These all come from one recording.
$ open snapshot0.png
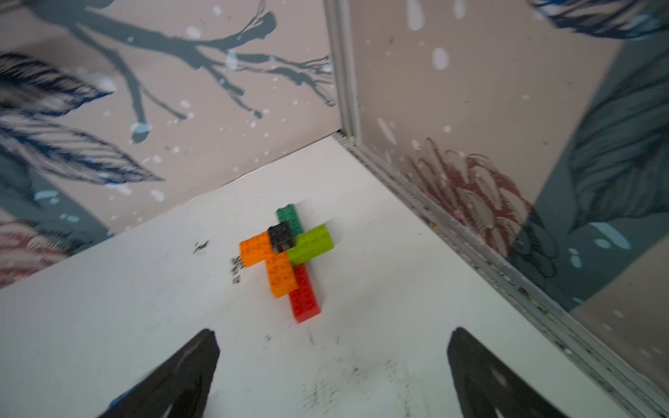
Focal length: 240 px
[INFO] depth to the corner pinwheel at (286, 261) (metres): 0.316
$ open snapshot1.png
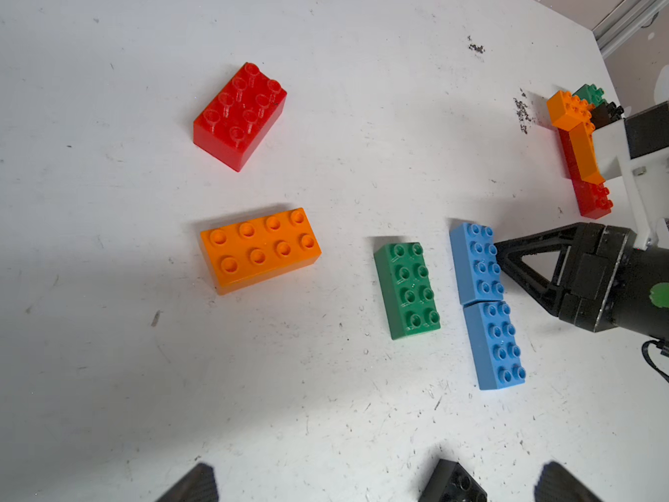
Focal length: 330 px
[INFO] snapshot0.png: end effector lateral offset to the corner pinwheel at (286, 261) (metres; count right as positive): -0.064
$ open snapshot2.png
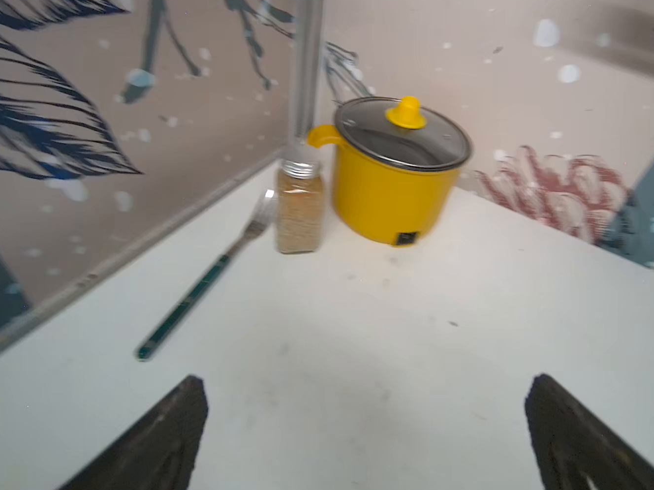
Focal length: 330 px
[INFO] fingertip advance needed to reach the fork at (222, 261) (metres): 0.231
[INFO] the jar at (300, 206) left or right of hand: left
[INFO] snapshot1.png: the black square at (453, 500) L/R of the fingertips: right
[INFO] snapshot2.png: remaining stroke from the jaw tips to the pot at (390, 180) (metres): 0.272
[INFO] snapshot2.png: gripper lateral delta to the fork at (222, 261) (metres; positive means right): -0.154
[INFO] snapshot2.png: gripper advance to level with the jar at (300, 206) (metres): 0.245
